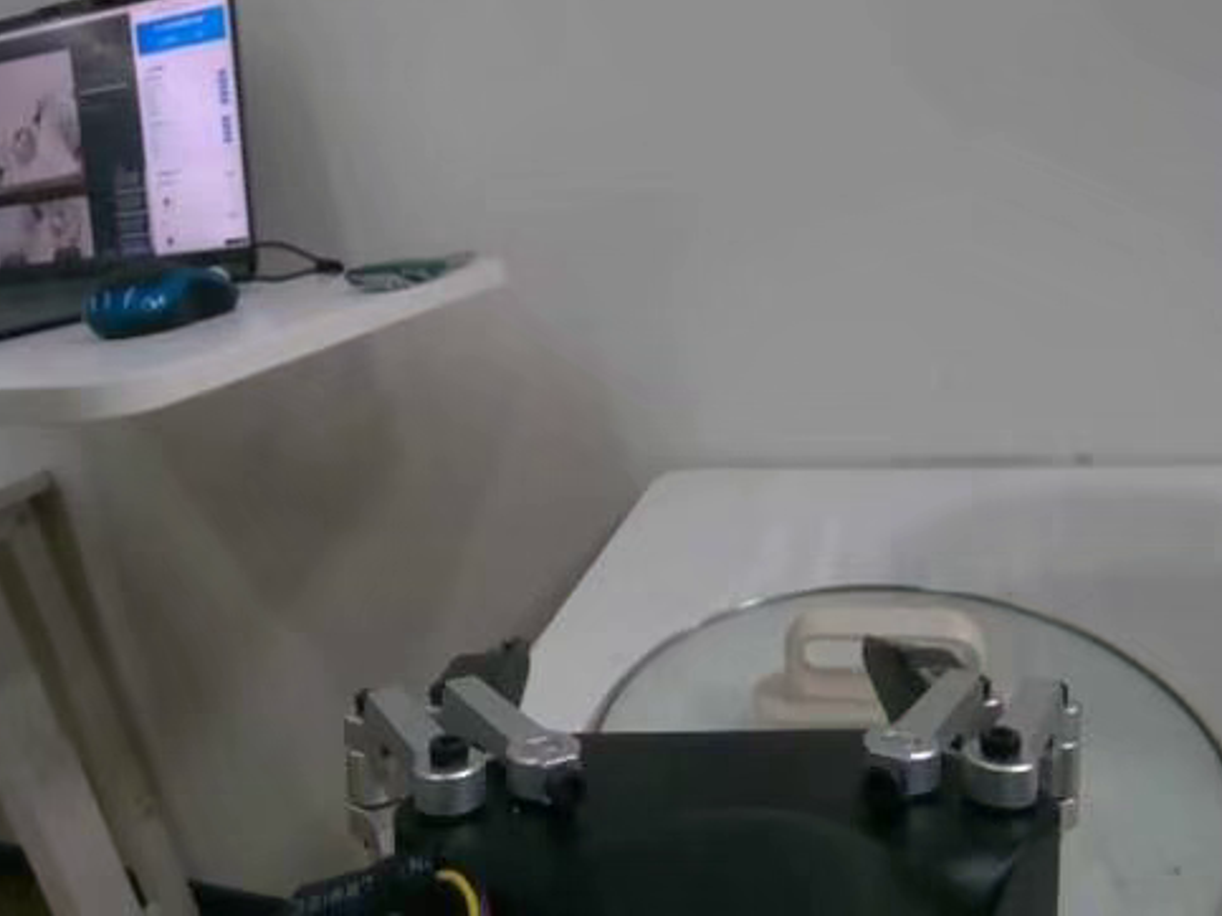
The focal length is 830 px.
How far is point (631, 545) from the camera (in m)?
0.631
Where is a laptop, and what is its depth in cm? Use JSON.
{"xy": [94, 82], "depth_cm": 75.7}
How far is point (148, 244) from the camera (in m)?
0.751
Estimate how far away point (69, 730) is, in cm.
110.7
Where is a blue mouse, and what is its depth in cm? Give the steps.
Location: (145, 302)
Edge pixels: (84, 317), (234, 283)
Size in pixels = √((234 − 84)² + (317 − 283)²) = 154 px
Real size ≈ 8.3 cm
Distance from the camera = focal length × real size ÷ size in pixels = 830 × 8.3 ÷ 154 = 44.7 cm
